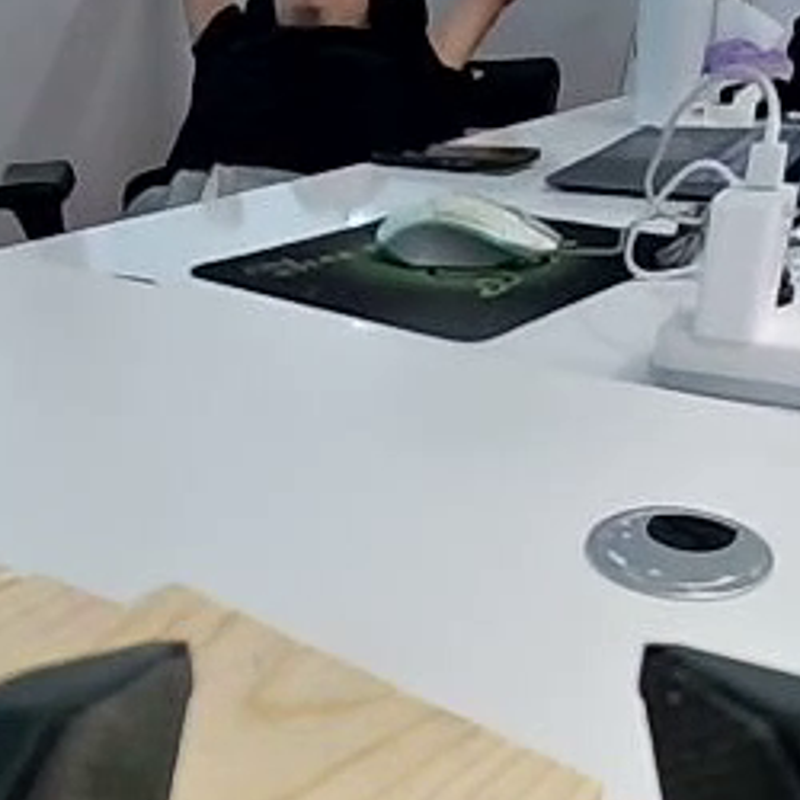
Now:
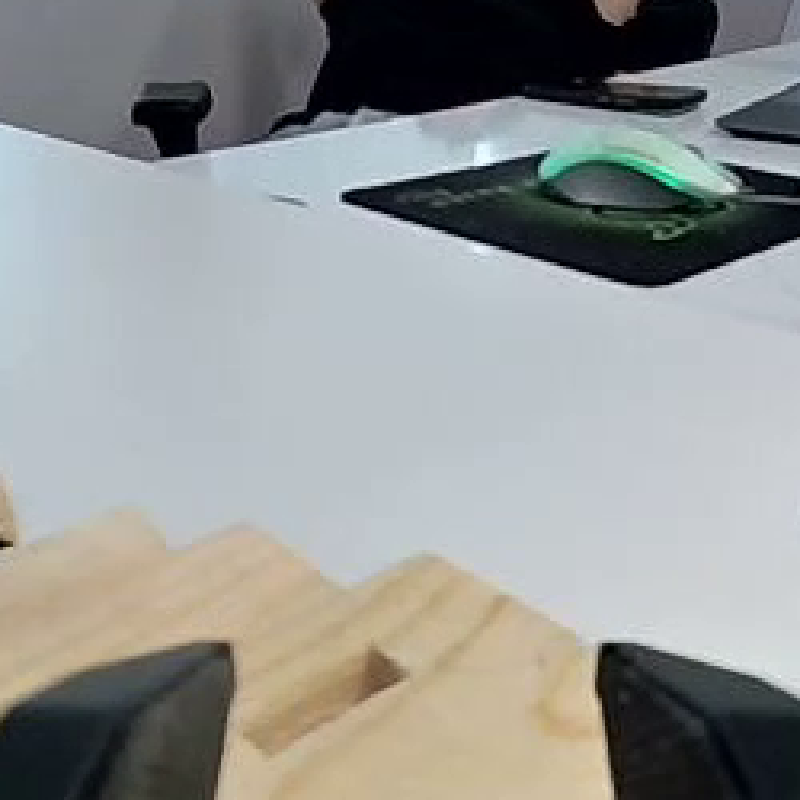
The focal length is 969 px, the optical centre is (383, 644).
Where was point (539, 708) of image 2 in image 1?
[309, 738]
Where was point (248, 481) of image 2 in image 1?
[80, 553]
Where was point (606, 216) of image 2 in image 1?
[439, 276]
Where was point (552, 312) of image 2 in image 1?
[378, 371]
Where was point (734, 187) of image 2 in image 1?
[554, 242]
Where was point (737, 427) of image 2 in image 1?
[535, 467]
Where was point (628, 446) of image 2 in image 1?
[436, 492]
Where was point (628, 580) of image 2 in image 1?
[425, 616]
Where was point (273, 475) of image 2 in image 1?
[105, 545]
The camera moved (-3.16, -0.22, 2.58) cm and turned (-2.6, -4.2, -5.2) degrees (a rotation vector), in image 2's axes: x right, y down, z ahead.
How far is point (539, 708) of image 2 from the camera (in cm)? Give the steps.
Match in image 1: (309, 738)
Lens distortion: small
With the camera's turn undone = (309, 738) rotated by (2.6, 4.2, 5.2) degrees = (374, 690)
Disparity in x = 374 - 539 = -165 px
Pixels from centre = 374 - 383 = -9 px
Depth = (focal length * move right - pixels from centre * move ahead) / disparity = (969 * (-3.16) - (-9) * 2.58) / (-165) = (-3062.04 - (-23.22)) / (-165) = -3038.82 / (-165) = 18.4 cm
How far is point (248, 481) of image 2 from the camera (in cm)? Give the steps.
Match in image 1: (80, 553)
Lens distortion: small
With the camera's turn undone = (80, 553) rotated by (2.6, 4.2, 5.2) degrees = (166, 487)
Disparity in x = 166 - 248 = -82 px
Pixels from centre = 166 - 383 = -217 px
Depth = (focal length * move right - pixels from centre * move ahead) / disparity = (969 * (-3.16) - (-217) * 2.58) / (-82) = (-3062.04 - (-559.86)) / (-82) = -2502.18 / (-82) = 30.5 cm
